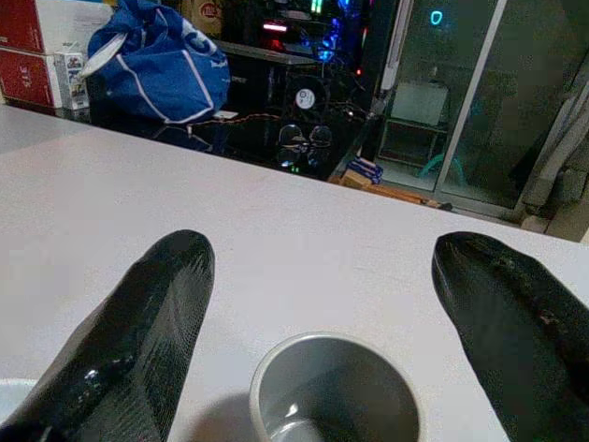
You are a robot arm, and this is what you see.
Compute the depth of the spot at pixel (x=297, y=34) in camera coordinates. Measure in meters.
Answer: 1.137 m or so.
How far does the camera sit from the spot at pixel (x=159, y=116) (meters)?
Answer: About 0.799 m from the camera.
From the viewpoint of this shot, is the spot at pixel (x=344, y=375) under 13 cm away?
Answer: no
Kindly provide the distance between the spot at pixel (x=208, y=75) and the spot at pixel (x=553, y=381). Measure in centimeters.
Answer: Straight line: 86.4 cm.
